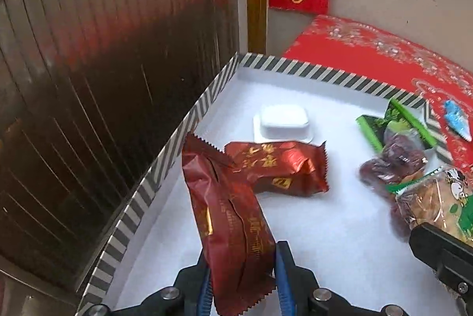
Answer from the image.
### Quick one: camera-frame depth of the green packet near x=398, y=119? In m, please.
0.182 m.

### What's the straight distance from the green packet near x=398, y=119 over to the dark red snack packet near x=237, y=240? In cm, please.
18.9 cm.

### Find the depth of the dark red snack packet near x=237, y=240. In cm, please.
9.5 cm.

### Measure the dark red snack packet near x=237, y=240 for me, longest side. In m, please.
0.077 m.

